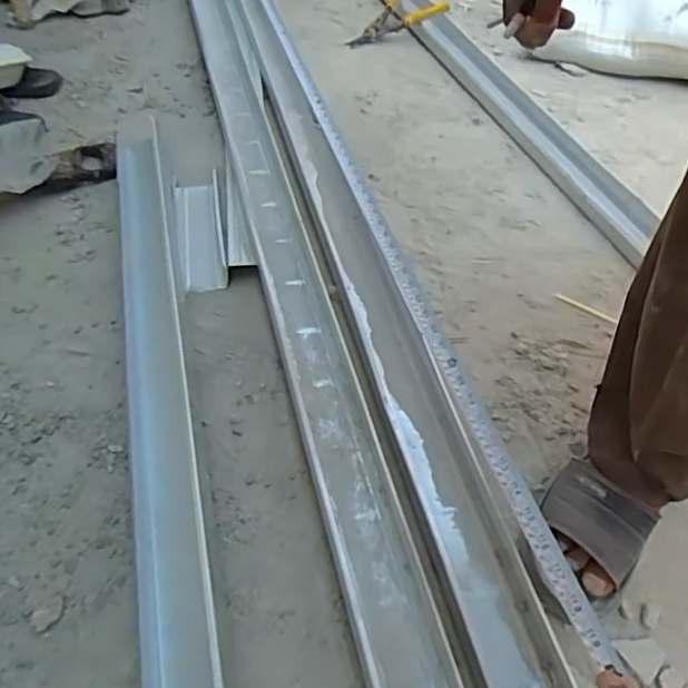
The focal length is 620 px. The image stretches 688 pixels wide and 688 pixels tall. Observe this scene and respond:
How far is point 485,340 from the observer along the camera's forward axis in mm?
857

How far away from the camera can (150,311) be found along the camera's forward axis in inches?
33.76

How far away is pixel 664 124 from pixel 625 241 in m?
0.411

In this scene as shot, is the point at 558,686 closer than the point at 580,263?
Yes

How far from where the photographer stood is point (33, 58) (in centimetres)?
138.2

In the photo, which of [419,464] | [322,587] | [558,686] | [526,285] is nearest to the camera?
[558,686]

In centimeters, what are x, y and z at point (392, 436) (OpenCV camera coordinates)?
(5.6, 10.8, 72.0)

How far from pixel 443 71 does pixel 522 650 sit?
3.740 feet

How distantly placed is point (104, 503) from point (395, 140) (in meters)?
0.832

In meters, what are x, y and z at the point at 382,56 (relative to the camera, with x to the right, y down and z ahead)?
(0.091, -0.683, 1.470)

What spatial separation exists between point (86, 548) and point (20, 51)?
1131 mm

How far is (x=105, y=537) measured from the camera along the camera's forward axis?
0.671 m

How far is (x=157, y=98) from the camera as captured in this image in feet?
4.306

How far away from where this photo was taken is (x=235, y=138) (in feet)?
3.597

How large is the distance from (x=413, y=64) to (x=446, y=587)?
1.156 m

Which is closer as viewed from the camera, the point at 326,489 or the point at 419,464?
the point at 326,489

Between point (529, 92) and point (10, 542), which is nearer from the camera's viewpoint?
point (10, 542)

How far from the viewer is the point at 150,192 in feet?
3.349

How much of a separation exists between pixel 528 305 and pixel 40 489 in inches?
26.92

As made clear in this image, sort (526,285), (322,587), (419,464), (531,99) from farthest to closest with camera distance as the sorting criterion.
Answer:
(531,99) > (526,285) > (419,464) > (322,587)

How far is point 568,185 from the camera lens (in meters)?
1.069

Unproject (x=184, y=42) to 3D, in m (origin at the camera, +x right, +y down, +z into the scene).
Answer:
(-0.385, -0.726, 1.494)

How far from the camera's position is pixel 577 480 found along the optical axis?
66.3 centimetres
